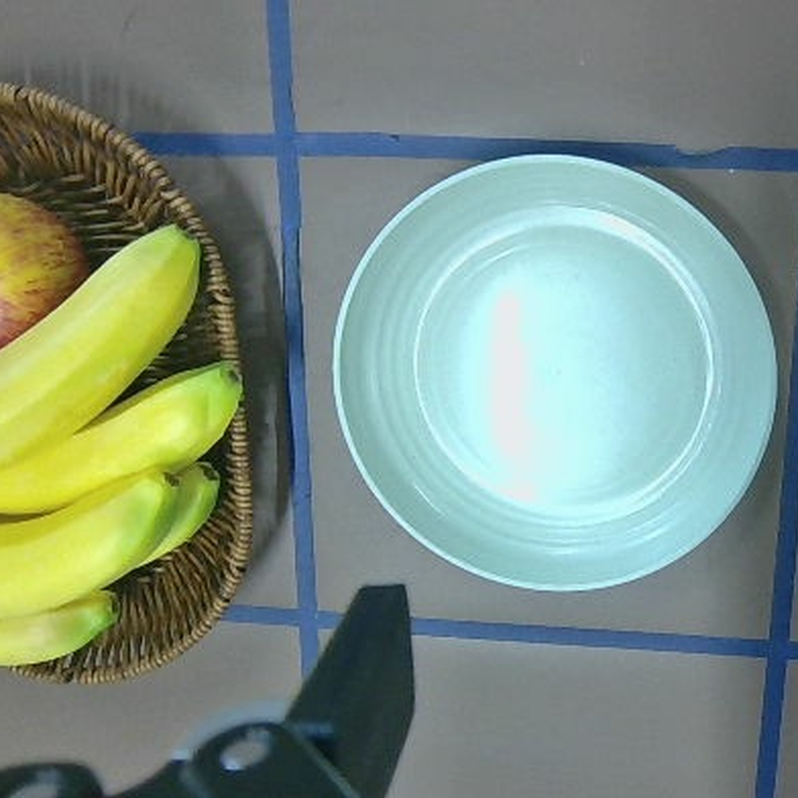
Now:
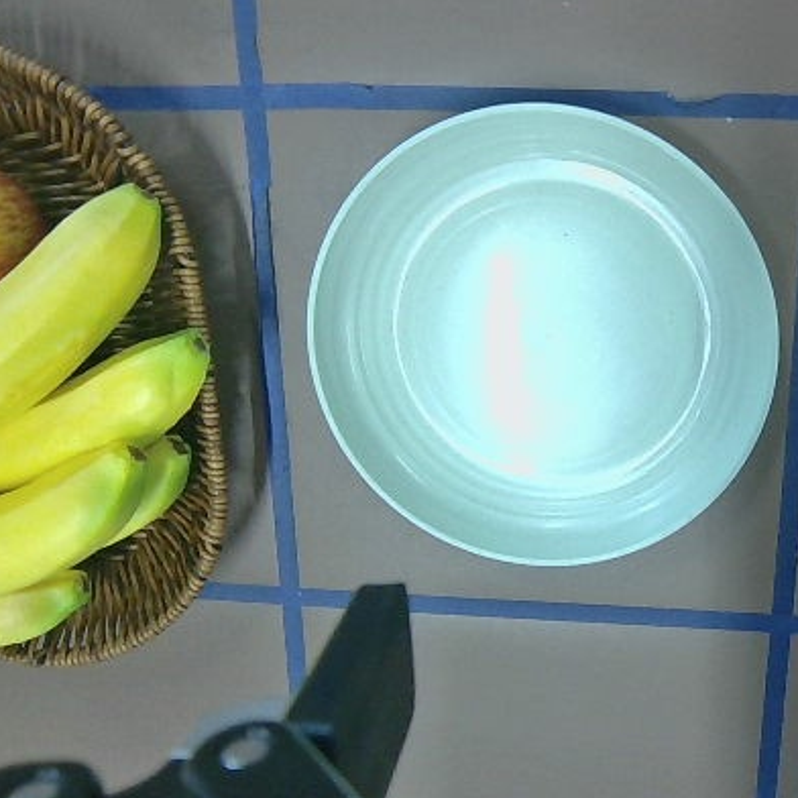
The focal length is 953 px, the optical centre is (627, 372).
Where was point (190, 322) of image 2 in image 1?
[223, 355]
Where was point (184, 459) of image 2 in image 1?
[213, 484]
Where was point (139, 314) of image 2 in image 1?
[174, 346]
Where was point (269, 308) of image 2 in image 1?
[296, 342]
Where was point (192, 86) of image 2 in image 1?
[229, 133]
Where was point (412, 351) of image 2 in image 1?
[430, 384]
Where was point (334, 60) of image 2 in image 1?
[363, 111]
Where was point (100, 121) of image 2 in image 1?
[146, 166]
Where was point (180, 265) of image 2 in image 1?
[216, 301]
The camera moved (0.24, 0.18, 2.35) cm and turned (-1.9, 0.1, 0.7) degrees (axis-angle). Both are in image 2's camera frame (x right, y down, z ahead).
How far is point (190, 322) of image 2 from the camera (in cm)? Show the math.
In image 1: (223, 355)
Lens distortion: small
Without the rotation = (223, 355) rotated by (1.9, -0.1, -0.7) degrees = (220, 328)
Disparity in x = 220 - 190 = 30 px
Pixels from centre = 220 - 627 = -407 px
Depth = (focal length * move right - pixels from centre * move ahead) / disparity = (953 * 0.24 - (-407) * 2.35) / 30 = (228.72 - (-956.45)) / 30 = 1185.17 / 30 = 39.5 cm
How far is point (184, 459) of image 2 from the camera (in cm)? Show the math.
In image 1: (213, 484)
Lens distortion: small
Without the rotation = (213, 484) rotated by (1.9, -0.1, -0.7) degrees = (214, 457)
Disparity in x = 214 - 184 = 30 px
Pixels from centre = 214 - 627 = -413 px
Depth = (focal length * move right - pixels from centre * move ahead) / disparity = (953 * 0.24 - (-413) * 2.35) / 30 = (228.72 - (-970.55)) / 30 = 1199.27 / 30 = 40.0 cm
